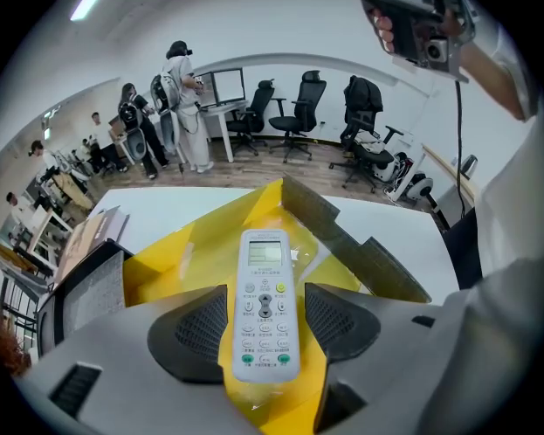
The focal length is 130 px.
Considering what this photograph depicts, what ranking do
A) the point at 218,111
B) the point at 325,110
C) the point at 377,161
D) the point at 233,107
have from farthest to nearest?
the point at 325,110 > the point at 233,107 > the point at 218,111 > the point at 377,161

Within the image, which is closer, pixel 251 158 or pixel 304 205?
pixel 304 205

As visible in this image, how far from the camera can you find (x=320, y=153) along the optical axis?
1965 mm

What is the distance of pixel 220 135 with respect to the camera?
2.366 m

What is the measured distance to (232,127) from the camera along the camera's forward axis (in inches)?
62.85

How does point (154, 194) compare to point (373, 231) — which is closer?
point (373, 231)

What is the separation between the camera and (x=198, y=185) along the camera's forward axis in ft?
4.921

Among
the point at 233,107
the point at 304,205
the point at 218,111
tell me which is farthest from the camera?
the point at 233,107

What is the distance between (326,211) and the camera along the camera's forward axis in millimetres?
128

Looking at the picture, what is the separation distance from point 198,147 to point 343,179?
1.823m

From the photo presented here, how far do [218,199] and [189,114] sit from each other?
1576 mm

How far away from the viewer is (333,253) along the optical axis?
5.63 inches

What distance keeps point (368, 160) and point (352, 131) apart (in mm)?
395

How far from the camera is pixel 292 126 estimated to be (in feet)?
4.758

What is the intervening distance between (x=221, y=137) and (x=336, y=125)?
7.272 feet

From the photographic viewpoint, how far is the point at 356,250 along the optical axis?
0.114m

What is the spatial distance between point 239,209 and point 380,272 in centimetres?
16.0

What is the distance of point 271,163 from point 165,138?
133.8 centimetres

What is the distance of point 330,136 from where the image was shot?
208.7cm

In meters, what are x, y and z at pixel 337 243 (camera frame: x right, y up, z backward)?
(0.070, -0.027, -0.133)

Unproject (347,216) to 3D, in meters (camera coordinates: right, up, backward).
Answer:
(0.109, 0.002, -0.178)

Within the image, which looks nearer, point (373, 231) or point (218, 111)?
point (373, 231)

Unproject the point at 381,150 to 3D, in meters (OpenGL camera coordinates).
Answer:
(1.167, 0.717, -1.099)
